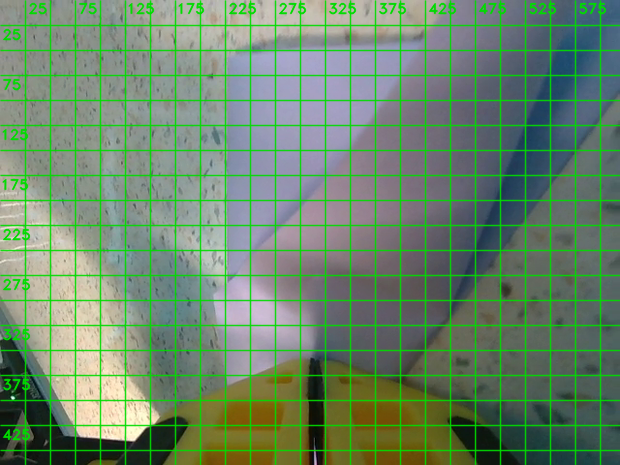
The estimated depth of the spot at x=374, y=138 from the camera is 2.9in.
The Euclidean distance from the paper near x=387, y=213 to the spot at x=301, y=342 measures 1.7in.
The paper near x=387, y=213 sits 2.9in from the camera.
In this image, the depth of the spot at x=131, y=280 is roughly 6.5in.
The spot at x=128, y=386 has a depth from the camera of 7.6in.
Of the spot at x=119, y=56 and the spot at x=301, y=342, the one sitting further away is the spot at x=119, y=56.
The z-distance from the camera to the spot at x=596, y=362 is 2.2in.
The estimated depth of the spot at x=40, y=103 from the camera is 8.2in.
